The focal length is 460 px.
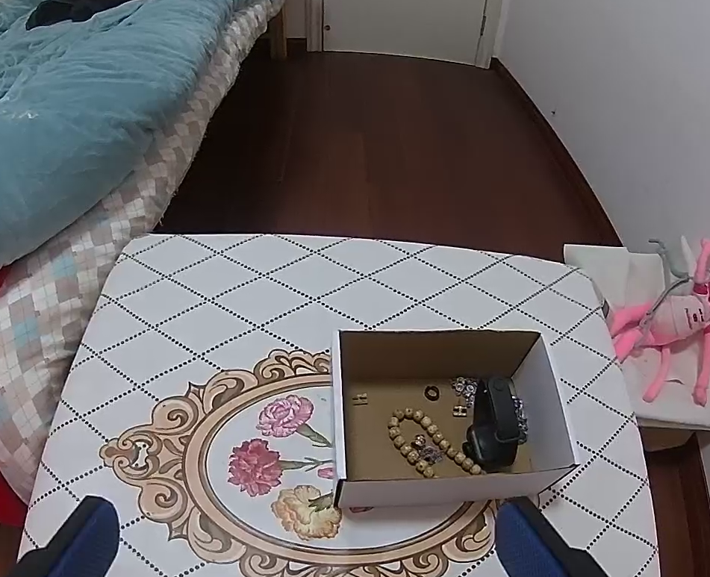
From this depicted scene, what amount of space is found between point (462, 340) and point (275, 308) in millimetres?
179

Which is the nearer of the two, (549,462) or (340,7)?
(549,462)

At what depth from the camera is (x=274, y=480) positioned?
1.047 ft

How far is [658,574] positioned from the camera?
27.9 centimetres

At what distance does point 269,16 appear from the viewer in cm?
130.1

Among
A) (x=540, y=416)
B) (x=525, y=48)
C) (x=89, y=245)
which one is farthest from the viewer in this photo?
(x=525, y=48)

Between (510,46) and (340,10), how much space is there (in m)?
0.794

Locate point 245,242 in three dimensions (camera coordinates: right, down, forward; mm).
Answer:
(-118, -51, 487)

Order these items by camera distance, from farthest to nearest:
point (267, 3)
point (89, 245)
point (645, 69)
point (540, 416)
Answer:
point (267, 3) > point (645, 69) > point (89, 245) > point (540, 416)

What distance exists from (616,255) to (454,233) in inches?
17.69

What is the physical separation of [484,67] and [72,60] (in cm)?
210.7

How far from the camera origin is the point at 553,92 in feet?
5.006

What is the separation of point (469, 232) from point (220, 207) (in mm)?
670

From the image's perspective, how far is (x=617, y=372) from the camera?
417 millimetres

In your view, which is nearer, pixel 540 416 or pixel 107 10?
pixel 540 416

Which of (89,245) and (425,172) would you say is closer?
(89,245)

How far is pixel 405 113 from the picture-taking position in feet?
5.386

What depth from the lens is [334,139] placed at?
57.83 inches

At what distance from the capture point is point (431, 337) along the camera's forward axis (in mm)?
346

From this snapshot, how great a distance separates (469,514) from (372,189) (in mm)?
1084

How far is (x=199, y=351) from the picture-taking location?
39.1 cm

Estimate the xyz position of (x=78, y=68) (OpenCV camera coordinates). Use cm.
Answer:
(-35.2, -31.5, 48.2)

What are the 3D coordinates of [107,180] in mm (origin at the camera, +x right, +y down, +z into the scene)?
(-292, -142, 487)
